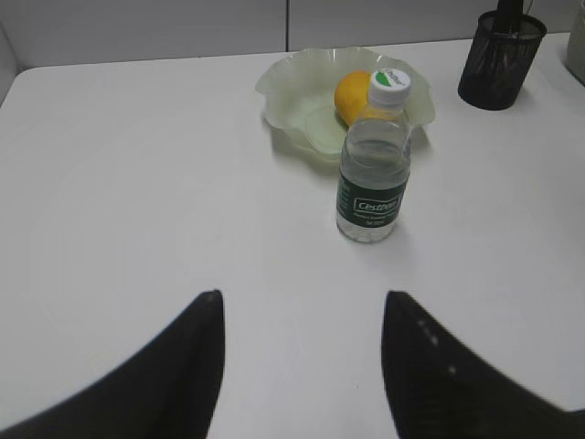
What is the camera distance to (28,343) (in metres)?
0.370

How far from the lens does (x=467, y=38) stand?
0.747 metres

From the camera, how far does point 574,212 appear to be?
1.569 ft

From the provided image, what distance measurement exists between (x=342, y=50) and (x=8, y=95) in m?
0.451

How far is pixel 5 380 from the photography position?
0.349 meters

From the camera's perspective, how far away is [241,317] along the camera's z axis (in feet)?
1.273

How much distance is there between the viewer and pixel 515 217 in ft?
1.552

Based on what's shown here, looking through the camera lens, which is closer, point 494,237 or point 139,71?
point 494,237

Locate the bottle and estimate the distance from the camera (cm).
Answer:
[370,175], 38.2 cm

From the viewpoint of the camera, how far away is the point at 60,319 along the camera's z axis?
0.385 metres

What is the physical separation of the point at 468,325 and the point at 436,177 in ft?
0.601

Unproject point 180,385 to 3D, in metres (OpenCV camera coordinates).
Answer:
(-0.020, 0.033, 0.081)

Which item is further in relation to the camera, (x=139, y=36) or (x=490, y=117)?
(x=139, y=36)

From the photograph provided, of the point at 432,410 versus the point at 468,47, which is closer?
the point at 432,410

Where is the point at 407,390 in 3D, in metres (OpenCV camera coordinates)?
(0.025, 0.040, 0.098)

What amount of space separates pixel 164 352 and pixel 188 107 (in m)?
0.547

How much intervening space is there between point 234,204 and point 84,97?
11.45 inches

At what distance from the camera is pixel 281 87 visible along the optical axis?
1.869 feet
